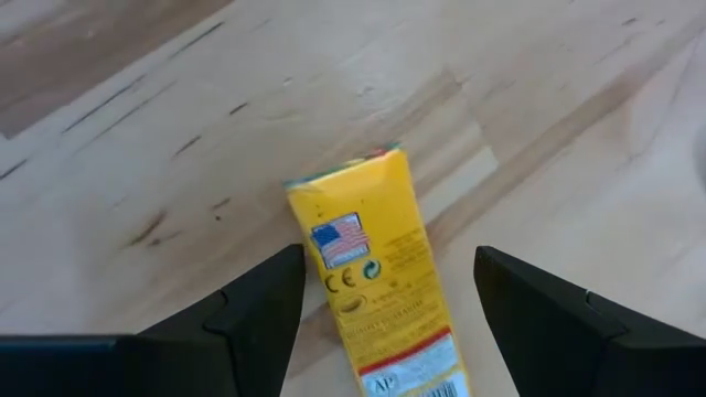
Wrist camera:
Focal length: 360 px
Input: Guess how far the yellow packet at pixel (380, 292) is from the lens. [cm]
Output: 10.6 cm or so.
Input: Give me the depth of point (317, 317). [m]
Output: 0.117 m.
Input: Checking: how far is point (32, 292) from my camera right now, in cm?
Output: 9.4 cm.
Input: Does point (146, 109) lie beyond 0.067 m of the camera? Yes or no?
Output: yes
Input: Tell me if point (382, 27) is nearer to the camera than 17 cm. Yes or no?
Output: yes
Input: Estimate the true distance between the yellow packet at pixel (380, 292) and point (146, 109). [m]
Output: Just about 0.082 m.
